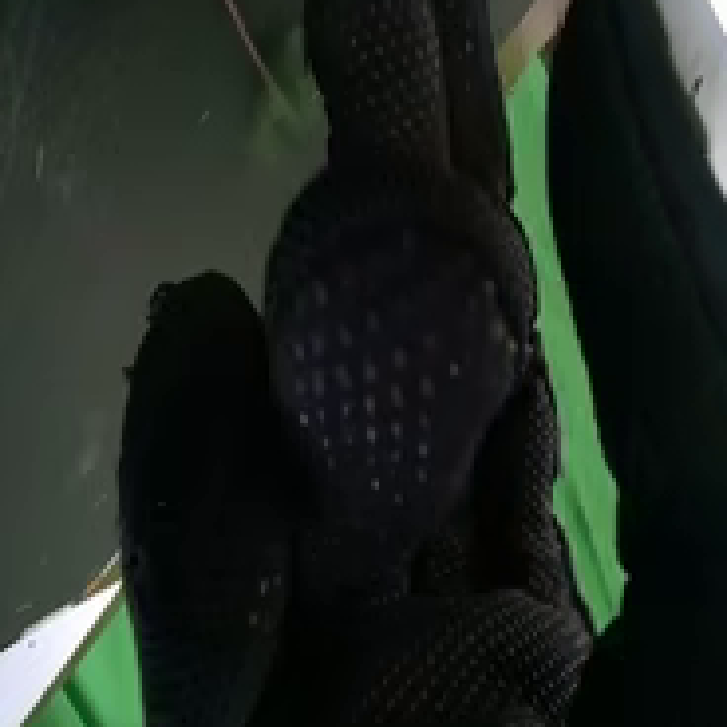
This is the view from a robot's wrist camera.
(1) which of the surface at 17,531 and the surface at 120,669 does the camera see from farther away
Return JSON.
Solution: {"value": "surface at 120,669"}
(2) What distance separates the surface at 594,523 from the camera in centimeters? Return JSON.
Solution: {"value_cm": 126.3}
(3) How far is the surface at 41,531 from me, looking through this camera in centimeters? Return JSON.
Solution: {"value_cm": 19.1}
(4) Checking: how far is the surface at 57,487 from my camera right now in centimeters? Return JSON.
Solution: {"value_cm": 18.2}
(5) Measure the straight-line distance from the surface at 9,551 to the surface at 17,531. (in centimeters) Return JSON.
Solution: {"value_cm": 0.9}
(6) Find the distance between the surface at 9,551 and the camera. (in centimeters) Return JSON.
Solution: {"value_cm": 17.8}
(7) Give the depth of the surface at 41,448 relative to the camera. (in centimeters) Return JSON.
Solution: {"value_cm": 15.7}
